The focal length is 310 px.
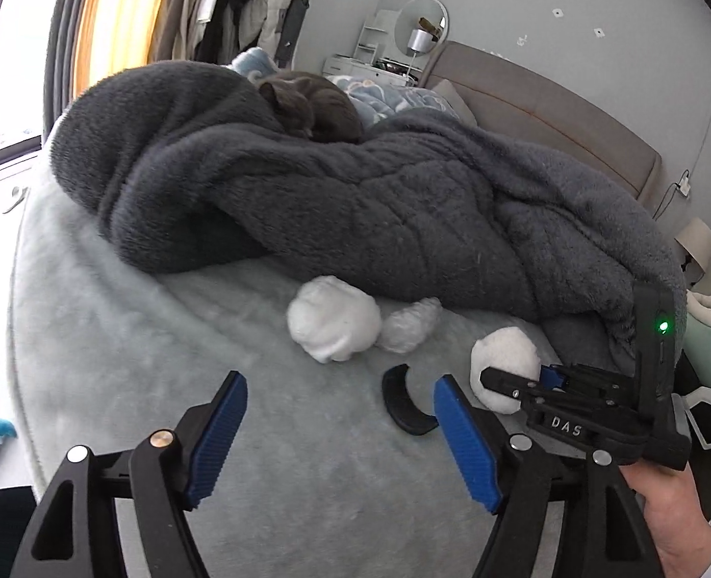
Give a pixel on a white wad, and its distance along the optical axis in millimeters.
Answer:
(505, 361), 219 millimeters

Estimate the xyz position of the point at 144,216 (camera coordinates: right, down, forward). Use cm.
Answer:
(-15.0, -5.4, 18.3)

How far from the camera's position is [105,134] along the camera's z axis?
17.7 centimetres

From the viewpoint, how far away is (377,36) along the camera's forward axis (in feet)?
5.999

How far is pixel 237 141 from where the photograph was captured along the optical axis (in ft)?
0.633

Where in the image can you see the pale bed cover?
(148,346)

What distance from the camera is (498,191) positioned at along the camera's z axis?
401 millimetres

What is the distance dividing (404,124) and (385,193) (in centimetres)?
22.0

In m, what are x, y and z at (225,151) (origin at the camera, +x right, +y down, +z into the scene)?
(-0.087, -0.094, 0.186)

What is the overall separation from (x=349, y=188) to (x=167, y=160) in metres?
0.171

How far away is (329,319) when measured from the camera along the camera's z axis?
0.211m

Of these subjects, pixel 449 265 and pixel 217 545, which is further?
pixel 449 265

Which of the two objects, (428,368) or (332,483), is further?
(428,368)

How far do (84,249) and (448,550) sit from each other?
1.215ft

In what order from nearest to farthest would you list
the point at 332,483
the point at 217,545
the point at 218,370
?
the point at 217,545 < the point at 332,483 < the point at 218,370

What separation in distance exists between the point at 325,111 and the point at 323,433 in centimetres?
46.0

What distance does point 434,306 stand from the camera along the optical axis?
0.869 ft

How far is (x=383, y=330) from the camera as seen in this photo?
242 millimetres

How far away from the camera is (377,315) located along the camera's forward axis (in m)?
0.235
